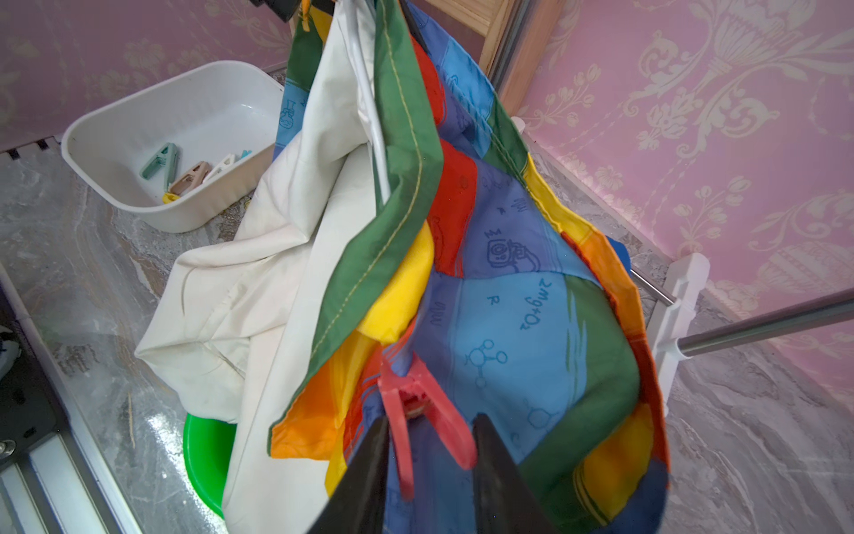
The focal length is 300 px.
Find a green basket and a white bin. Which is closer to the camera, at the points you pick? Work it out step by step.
Green basket: at (209, 434), depth: about 23.1 cm
White bin: at (211, 110), depth: about 45.4 cm
Comparison: 23.1 < 45.4
Closer: green basket
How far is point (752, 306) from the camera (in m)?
0.504
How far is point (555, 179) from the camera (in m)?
0.564
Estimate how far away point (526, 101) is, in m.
0.593
